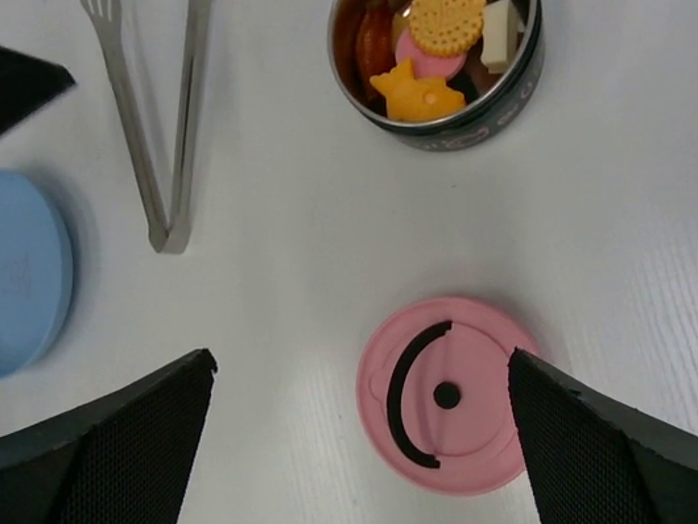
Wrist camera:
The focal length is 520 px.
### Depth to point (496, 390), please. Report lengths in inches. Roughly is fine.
About 12 inches.

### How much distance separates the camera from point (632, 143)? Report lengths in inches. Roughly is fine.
It's 12 inches away.

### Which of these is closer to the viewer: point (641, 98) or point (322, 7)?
Point (641, 98), I think.

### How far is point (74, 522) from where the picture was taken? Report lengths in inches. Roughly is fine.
It's roughly 3 inches from the lens.

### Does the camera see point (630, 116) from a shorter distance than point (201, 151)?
Yes

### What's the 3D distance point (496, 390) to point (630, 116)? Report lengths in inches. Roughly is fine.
Best guess: 7 inches.

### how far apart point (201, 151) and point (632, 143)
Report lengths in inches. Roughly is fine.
approx 12 inches

